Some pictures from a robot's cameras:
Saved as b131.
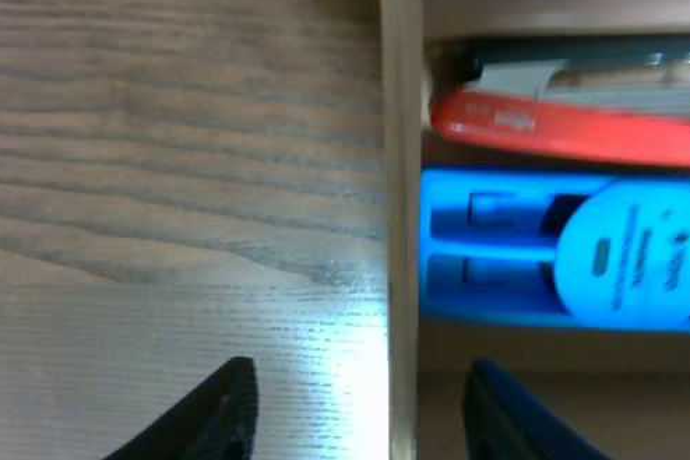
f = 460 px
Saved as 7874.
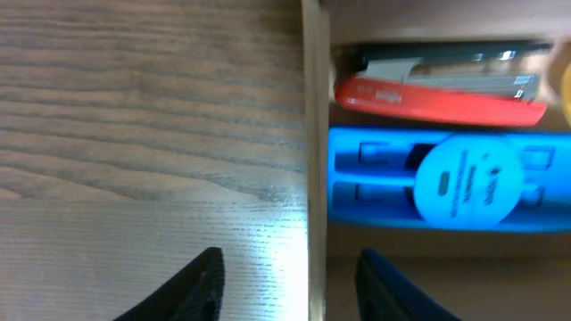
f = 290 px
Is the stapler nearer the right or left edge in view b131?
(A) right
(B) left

A

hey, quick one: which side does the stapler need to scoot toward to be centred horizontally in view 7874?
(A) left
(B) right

A

